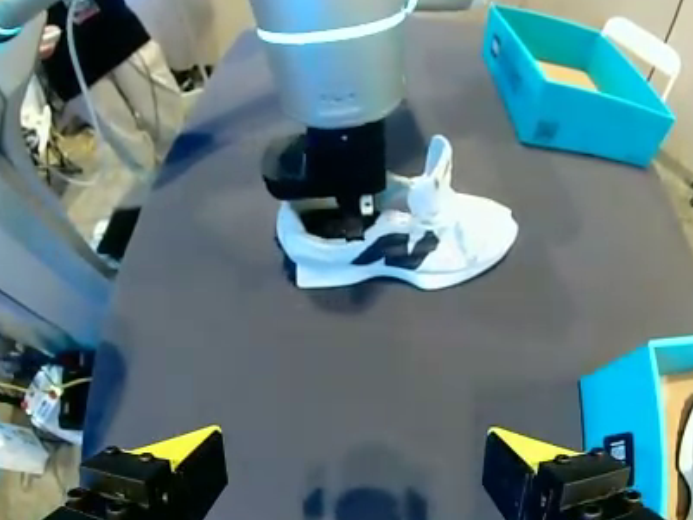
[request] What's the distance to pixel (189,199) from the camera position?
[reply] 21.5 inches
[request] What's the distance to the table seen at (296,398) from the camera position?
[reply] 14.9 inches
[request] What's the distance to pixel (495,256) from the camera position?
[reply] 16.4 inches
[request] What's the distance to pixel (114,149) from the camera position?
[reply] 47.5 inches
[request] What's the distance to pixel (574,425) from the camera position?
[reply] 13.0 inches
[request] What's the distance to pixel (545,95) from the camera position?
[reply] 18.6 inches
